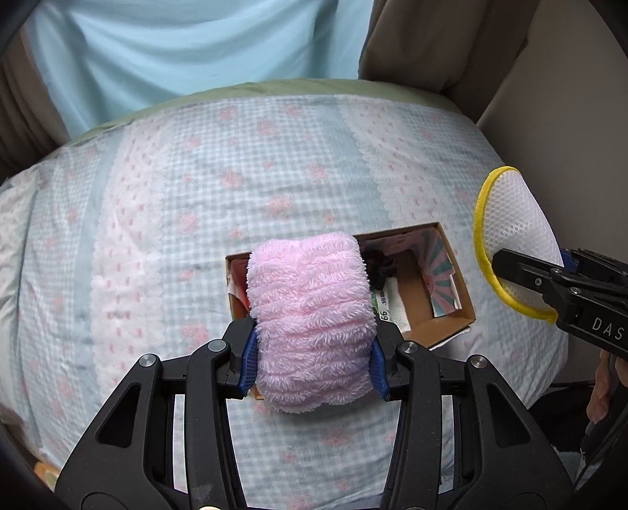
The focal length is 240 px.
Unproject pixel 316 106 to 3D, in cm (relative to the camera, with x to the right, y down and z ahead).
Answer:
(0.4, -34.3, 55.0)

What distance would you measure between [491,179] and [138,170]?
0.60m

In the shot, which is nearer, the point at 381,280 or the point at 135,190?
the point at 381,280

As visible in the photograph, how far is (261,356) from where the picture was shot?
8.8 centimetres

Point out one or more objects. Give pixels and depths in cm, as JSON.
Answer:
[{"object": "paper packet", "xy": [387, 310], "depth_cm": 33.6}, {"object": "fluffy pink roll", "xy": [310, 314], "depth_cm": 9.0}, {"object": "checked pink-and-blue quilt", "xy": [196, 196], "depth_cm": 41.3}, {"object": "open cardboard box", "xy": [451, 259], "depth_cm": 32.2}]

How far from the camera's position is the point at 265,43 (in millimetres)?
628

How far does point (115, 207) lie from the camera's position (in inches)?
14.89

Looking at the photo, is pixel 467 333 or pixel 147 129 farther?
pixel 147 129

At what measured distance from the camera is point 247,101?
0.53 meters

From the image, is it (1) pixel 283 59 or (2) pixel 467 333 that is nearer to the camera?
(2) pixel 467 333

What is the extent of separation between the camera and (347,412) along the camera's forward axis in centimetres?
29.4

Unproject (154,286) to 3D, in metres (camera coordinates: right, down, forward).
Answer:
(-0.271, 0.078, 0.335)

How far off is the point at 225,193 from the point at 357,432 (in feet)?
1.54

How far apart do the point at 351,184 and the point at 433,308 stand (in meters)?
0.28

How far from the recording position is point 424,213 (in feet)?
1.52

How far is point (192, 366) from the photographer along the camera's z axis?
6.4 cm

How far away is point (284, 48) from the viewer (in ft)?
2.19

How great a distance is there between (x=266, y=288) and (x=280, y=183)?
0.37 metres
